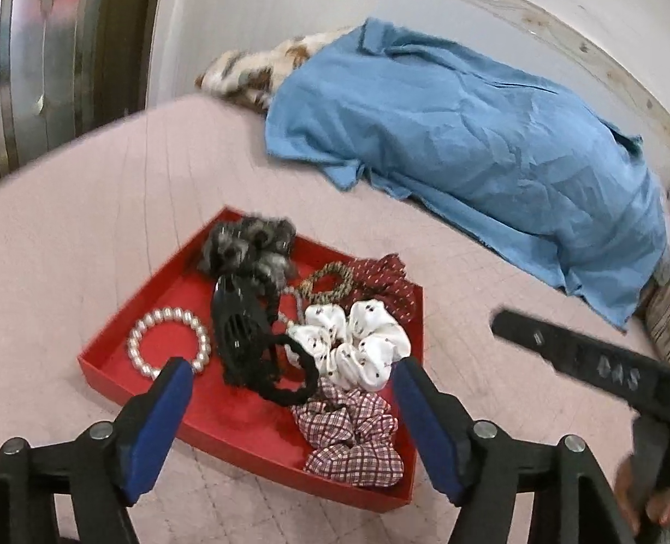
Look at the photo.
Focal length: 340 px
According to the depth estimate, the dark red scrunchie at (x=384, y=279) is 301 mm from the camera.
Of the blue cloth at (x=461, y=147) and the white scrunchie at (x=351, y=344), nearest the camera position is the white scrunchie.
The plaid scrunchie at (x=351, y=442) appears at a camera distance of 200 mm.
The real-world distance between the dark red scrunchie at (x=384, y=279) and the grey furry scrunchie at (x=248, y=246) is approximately 127 mm.
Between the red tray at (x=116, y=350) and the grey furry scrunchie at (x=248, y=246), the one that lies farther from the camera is the grey furry scrunchie.
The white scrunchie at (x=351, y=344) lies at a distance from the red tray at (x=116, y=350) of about 185 mm.
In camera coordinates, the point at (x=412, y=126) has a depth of 577 mm.
